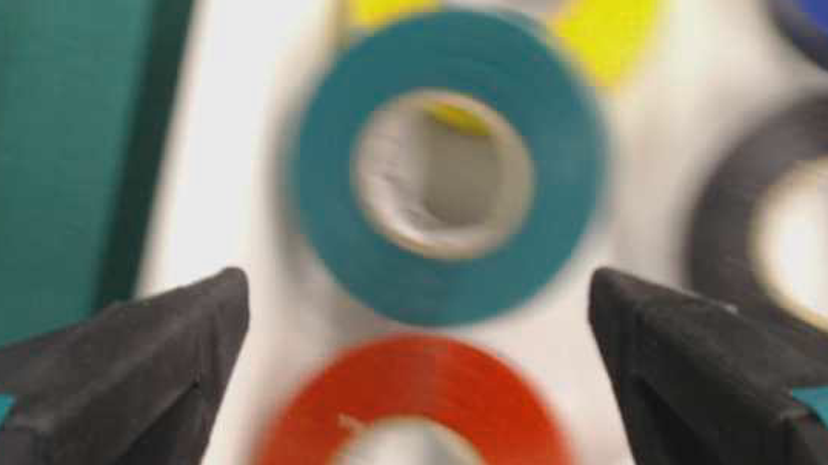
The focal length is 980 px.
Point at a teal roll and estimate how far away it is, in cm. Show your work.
Location: (496, 62)
Edge pixels: (331, 272), (564, 60)
Span in the image = √((564 − 331)² + (272 − 60)²) = 315 px
Physical span ≈ 6.9 cm
Distance from the camera = focal length × physical span ÷ span in the image = 980 × 6.9 ÷ 315 = 21.5 cm
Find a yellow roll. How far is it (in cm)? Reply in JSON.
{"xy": [602, 20], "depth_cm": 22.3}
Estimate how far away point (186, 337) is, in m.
0.14
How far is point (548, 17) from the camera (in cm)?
22.6
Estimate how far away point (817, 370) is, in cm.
10.8
